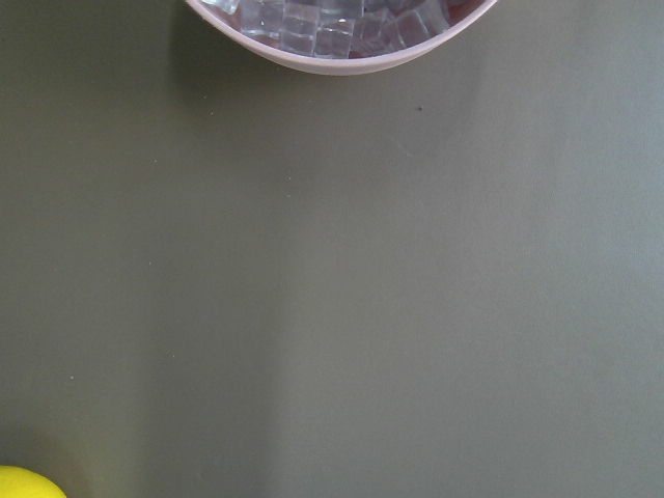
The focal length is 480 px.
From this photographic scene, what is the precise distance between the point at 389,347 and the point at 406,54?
18.7cm

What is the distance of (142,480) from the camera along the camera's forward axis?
1.084ft

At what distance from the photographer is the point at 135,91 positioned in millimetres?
318

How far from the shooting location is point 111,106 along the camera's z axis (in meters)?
0.318

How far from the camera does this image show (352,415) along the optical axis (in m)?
0.326

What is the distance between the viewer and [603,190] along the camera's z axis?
0.317 metres

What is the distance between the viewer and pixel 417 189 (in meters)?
0.319

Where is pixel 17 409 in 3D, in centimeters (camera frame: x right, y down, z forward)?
(-21.8, 11.2, 32.9)

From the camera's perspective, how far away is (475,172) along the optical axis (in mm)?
318

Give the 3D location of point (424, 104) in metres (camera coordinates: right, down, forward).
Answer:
(0.060, -0.094, 0.316)

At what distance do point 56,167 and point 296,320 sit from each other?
7.48 inches

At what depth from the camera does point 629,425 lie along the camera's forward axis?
1.063ft

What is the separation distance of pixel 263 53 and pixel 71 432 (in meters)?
0.282

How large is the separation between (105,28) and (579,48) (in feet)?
1.023

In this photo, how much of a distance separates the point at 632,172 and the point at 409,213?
0.490ft

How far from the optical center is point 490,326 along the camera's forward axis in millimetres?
322

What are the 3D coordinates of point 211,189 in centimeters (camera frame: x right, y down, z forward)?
(-8.1, -3.9, 32.0)

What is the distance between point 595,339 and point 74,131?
37.5cm
